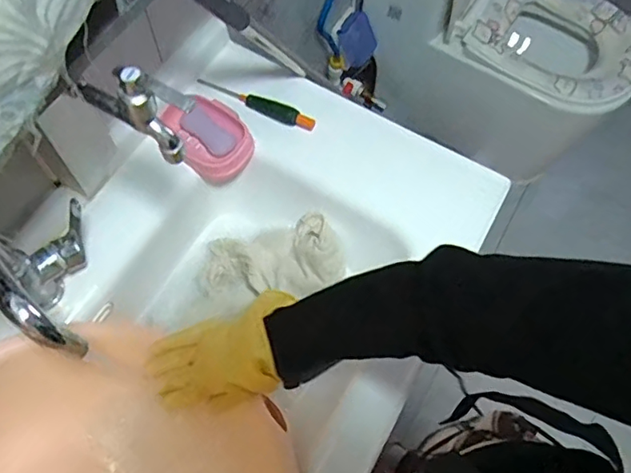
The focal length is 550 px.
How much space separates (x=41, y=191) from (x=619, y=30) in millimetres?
1362

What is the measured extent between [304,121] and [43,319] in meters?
0.45

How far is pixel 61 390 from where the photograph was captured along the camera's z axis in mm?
641

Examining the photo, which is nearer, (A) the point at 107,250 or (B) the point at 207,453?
(B) the point at 207,453

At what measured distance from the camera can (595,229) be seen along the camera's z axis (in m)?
1.75

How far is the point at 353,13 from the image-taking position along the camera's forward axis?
1.37 metres

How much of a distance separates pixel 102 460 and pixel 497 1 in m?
1.33

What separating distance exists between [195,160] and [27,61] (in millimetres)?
403

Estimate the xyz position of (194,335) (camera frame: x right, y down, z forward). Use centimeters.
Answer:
(-14.4, 11.9, 65.7)

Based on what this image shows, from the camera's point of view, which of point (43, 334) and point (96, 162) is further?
point (96, 162)

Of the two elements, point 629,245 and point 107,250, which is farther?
point 629,245

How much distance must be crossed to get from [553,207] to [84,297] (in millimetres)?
1473

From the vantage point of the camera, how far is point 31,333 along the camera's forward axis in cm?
45.4

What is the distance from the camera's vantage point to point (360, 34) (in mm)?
1447

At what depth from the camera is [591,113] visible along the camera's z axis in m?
1.30

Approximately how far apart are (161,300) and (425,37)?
3.127 ft

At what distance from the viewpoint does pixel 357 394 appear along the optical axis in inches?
23.96

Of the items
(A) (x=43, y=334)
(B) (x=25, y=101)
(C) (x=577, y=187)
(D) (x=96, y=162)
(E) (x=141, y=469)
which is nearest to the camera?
(B) (x=25, y=101)

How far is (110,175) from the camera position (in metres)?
0.72

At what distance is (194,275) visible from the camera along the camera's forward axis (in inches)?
32.08

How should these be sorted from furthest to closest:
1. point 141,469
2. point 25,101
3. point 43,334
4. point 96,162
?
point 96,162 > point 141,469 > point 43,334 > point 25,101

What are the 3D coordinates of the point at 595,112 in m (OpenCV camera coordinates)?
(0.662, -0.294, 1.301)

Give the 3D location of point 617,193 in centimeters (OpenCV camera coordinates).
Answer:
(92.7, -13.1, 168.6)
